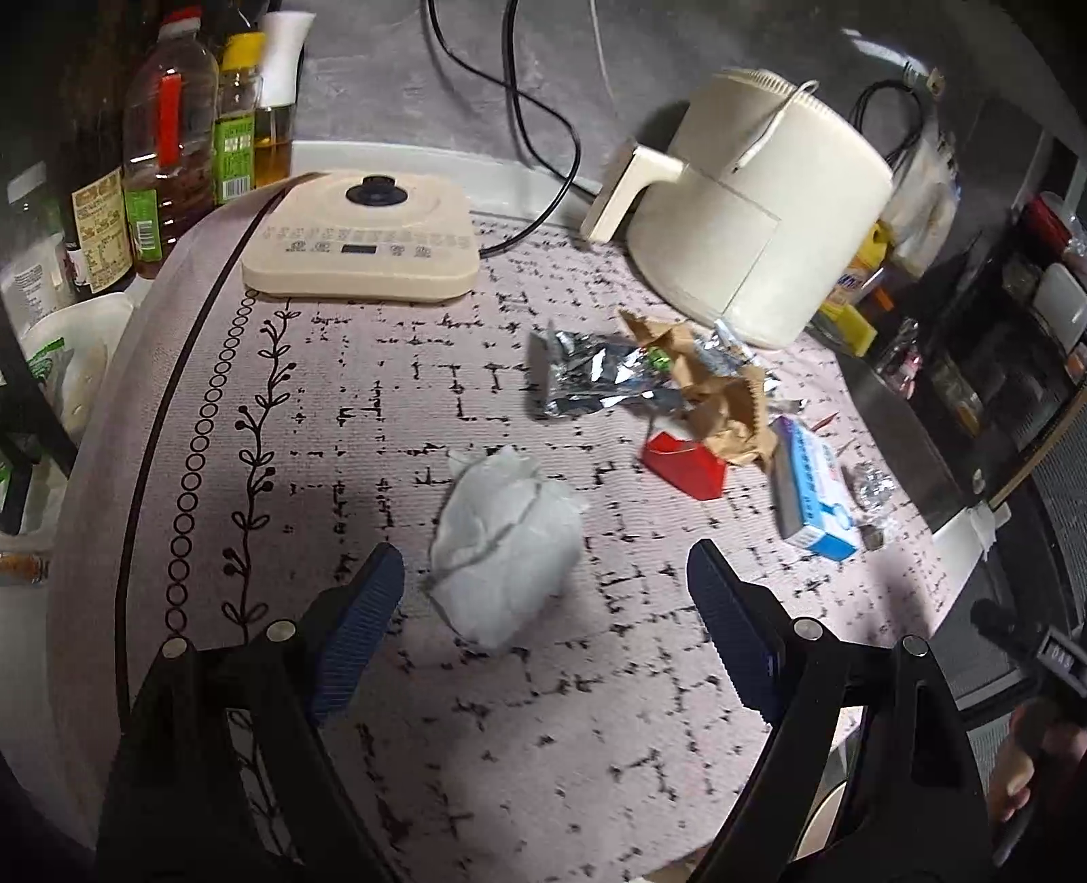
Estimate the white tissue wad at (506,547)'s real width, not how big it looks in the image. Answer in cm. Just about 6.4 centimetres.
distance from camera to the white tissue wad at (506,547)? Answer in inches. Close to 6.6 inches.
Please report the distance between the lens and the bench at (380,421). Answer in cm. It's roughly 19.9 centimetres from the lens.
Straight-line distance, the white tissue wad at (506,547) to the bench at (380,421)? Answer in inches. They're about 3.6 inches apart.
